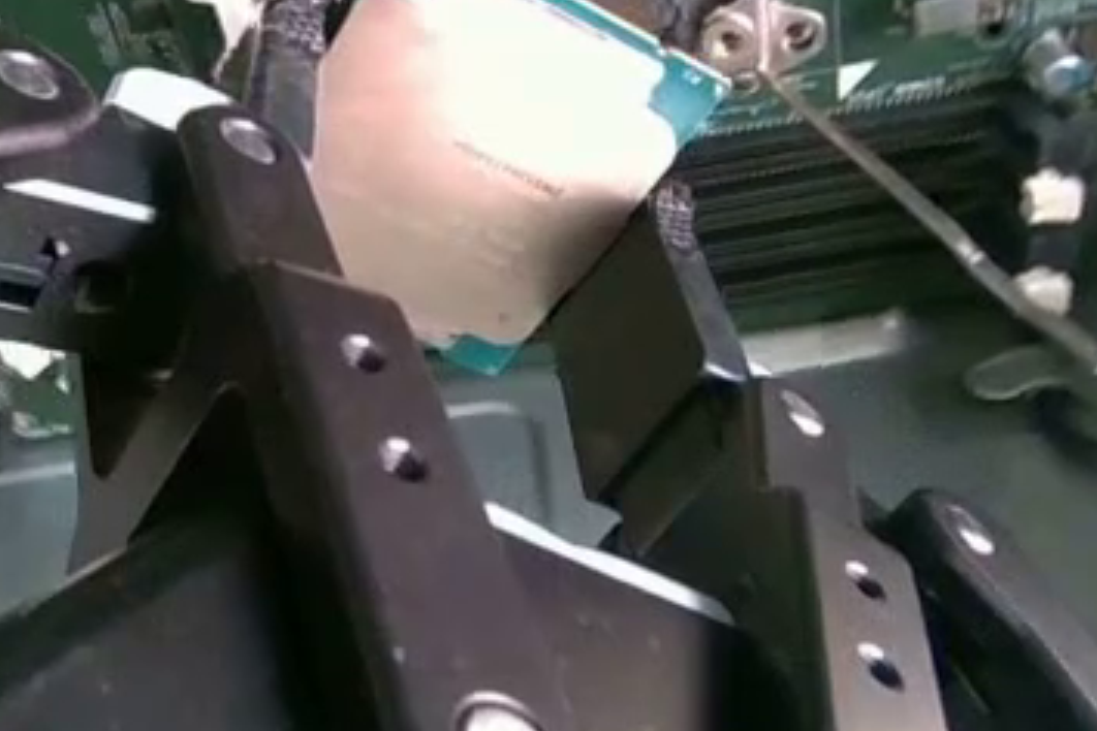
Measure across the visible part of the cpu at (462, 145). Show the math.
True size ≈ 4.2 cm
Edge pixels: (320, 65), (614, 231)
Size in the image = √((614 − 320)² + (231 − 65)²) = 338 px
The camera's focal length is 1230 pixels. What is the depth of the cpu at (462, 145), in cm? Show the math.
Depth = focal length × true size ÷ size in the image = 1230 × 4.2 ÷ 338 = 15.3 cm
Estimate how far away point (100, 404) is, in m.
0.11
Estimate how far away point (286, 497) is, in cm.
7.6
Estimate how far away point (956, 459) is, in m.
0.21
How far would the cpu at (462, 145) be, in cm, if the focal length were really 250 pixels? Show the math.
Depth = focal length × true size ÷ size in the image = 250 × 4.2 ÷ 338 = 3.1 cm
